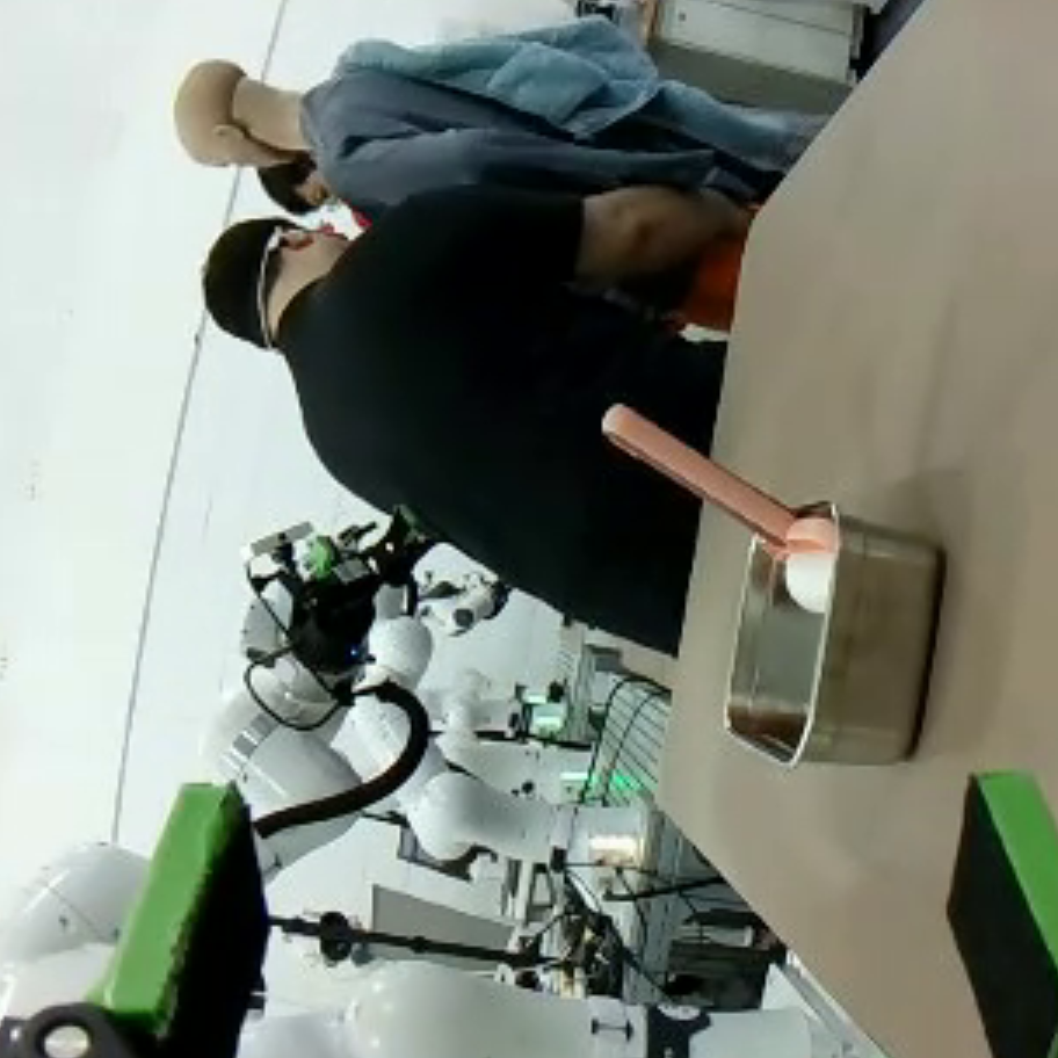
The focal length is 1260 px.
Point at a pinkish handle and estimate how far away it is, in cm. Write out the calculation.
Location: (635, 433)
Edges: (607, 417), (788, 530)
Span in pixels = sqrt((788 - 607)^2 + (530 - 417)^2) = 213 px
True span: about 10.7 cm
Depth = focal length * true span / span in pixels = 1260 * 10.7 / 213 = 63.3 cm
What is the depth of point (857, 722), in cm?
55.6
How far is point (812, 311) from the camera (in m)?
0.929
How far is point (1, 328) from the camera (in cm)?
421.2
